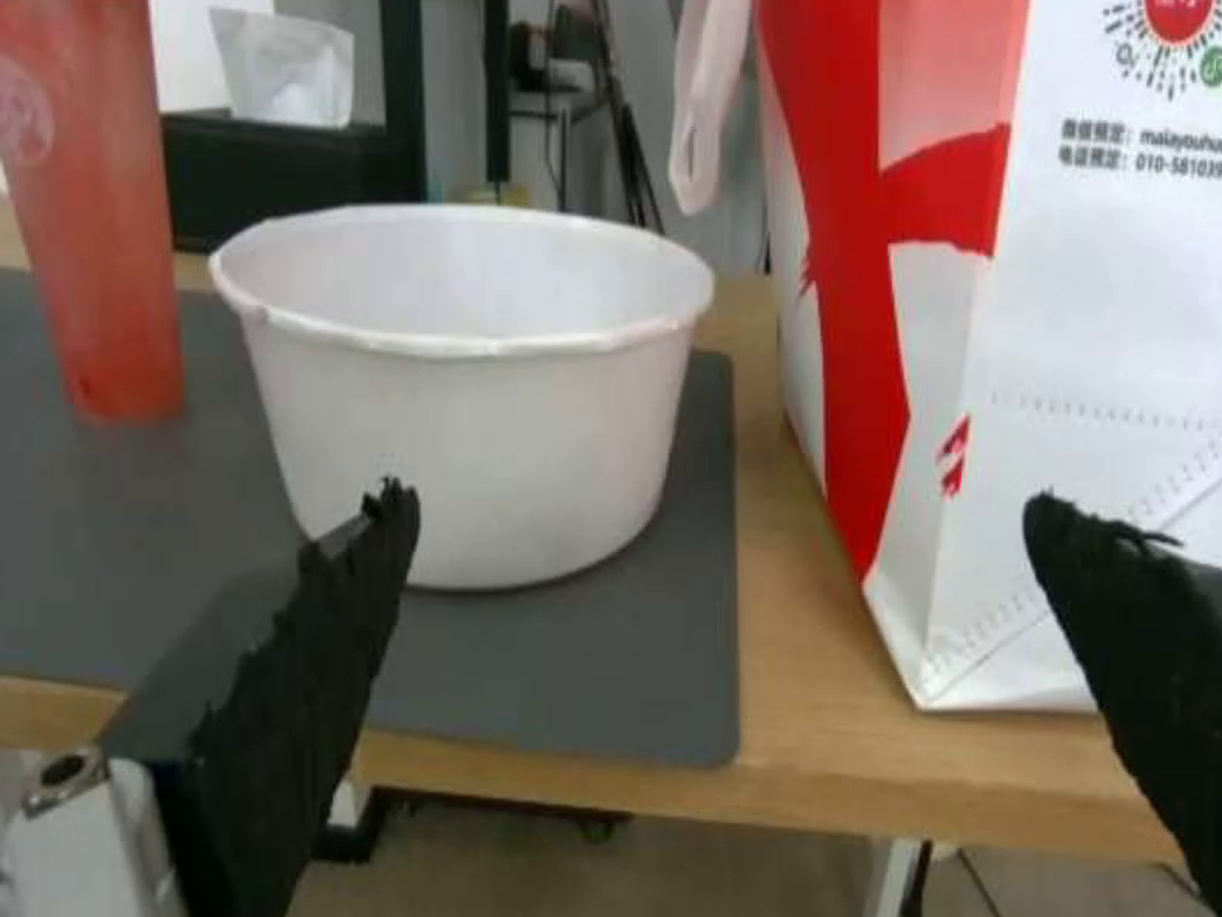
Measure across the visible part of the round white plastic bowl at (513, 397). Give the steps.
Real span ≈ 17.8 cm
Edges: (261, 393), (679, 401)
Span in the image = sqrt((679 - 261)^2 + (401 - 393)^2) = 418 px
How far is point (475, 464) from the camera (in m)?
0.294
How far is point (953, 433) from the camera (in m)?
0.262
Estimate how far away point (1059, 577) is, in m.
0.117
